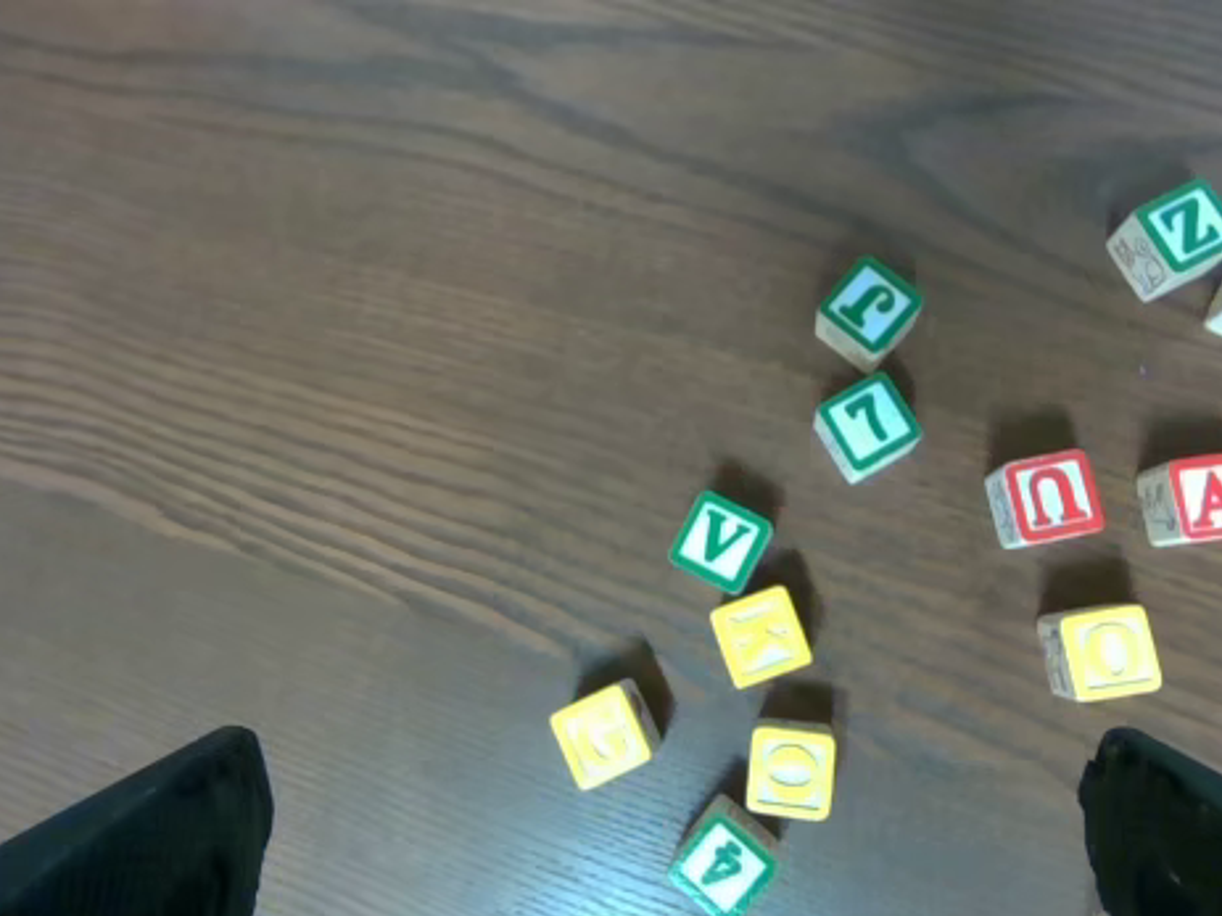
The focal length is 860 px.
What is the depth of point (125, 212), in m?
0.42
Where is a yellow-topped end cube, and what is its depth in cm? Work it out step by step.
Pixel: (795, 748)
Edge pixels: (787, 815), (796, 721)
Size in pixels = √((796 − 787)² + (815 − 721)²) = 94 px
Physical size ≈ 3.4 cm
Distance = focal length × physical size ÷ size in pixels = 860 × 3.4 ÷ 94 = 31.1 cm
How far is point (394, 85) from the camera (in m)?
0.41
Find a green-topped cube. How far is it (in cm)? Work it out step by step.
Pixel: (724, 869)
Edge pixels: (695, 898), (758, 824)
Size in pixels = √((758 − 695)² + (898 − 824)²) = 97 px
Physical size ≈ 3.4 cm
Distance = focal length × physical size ÷ size in pixels = 860 × 3.4 ÷ 97 = 30.1 cm
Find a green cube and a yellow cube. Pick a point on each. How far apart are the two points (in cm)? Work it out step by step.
Green cube: pixel (864, 421), depth ≈ 32.3 cm
Yellow cube: pixel (758, 629), depth ≈ 31.7 cm
Offset in the image plane ≈ 8.7 cm
Depth offset = 32.3 − 31.7 = 0.6 cm
Distance = √(offset in the image plane² + depth offset²) = √(8.7² + 0.6²) = 8.7 cm
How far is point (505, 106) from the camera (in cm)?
39.7
